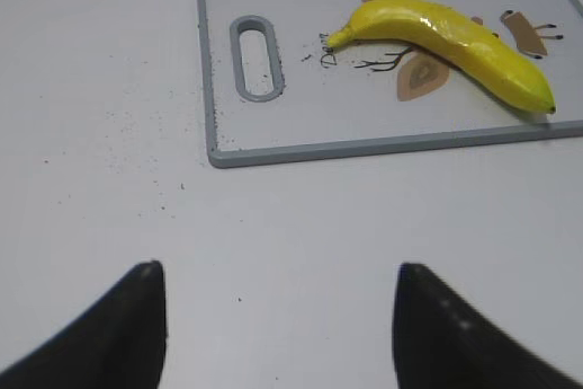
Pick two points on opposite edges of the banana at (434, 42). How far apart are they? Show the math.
True size ≈ 16.3 cm
Opposite edges: (352, 15), (545, 78)
Size in pixels = √((545 - 352)² + (78 - 15)²) = 203 px
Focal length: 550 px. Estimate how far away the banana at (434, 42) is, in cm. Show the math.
Depth = focal length × true size / size in pixels = 550 × 16.3 / 203 = 44.2 cm
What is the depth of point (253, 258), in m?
0.369
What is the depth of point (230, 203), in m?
0.397
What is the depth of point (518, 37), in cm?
49.6
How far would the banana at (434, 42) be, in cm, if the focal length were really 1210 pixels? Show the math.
Depth = focal length × true size / size in pixels = 1210 × 16.3 / 203 = 97.2 cm
